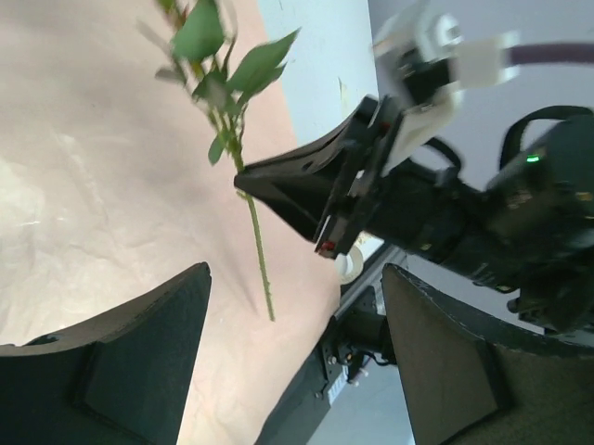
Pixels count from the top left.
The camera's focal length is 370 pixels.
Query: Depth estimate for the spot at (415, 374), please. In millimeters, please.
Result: 108
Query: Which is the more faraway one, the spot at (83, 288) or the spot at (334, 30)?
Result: spot at (334, 30)
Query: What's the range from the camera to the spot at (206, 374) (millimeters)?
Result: 367
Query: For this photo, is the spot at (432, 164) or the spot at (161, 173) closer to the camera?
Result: spot at (161, 173)
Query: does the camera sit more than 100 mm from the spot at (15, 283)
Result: Yes.
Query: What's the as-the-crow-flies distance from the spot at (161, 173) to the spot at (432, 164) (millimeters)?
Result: 587
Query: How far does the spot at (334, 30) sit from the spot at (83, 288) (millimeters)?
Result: 509
